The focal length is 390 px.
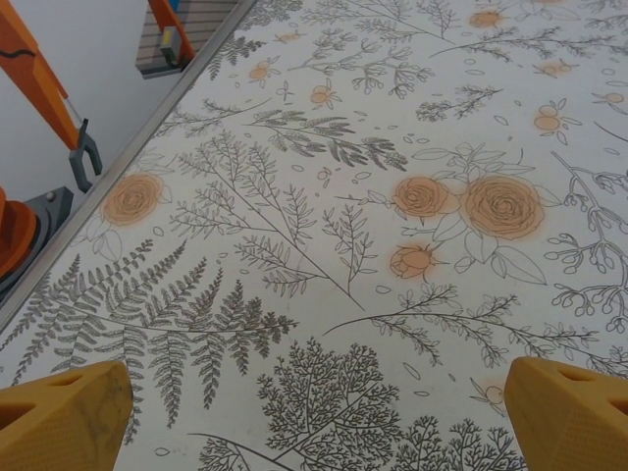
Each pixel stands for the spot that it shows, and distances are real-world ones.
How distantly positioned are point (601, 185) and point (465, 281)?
89mm

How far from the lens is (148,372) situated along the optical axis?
185 mm

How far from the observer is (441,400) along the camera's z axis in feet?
0.52

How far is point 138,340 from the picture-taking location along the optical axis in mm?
194

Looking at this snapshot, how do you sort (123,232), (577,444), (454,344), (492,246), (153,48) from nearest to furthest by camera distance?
(577,444) → (454,344) → (492,246) → (123,232) → (153,48)

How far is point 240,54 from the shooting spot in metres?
0.30

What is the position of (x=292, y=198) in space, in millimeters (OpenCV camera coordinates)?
(-10, -21, 223)

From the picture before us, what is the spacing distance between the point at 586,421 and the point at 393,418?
0.10 meters

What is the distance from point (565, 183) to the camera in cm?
19.8

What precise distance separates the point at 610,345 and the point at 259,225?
17.2 centimetres

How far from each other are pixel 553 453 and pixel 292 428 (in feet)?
0.35

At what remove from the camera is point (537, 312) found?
0.554 ft

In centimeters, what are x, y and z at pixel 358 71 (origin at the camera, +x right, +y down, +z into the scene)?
(3.4, -11.6, 27.2)

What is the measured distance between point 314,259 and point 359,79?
141 millimetres

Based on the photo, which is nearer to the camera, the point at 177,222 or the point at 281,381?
the point at 281,381

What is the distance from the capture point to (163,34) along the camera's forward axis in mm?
359

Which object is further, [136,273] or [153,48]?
[153,48]

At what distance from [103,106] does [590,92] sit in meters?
0.35

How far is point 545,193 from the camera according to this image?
0.648 feet

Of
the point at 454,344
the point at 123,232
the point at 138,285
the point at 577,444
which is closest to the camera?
the point at 577,444

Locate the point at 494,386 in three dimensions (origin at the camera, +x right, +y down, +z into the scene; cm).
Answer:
(7.5, 6.2, 15.7)

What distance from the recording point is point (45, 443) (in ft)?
0.22

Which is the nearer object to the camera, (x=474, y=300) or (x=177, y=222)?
(x=474, y=300)
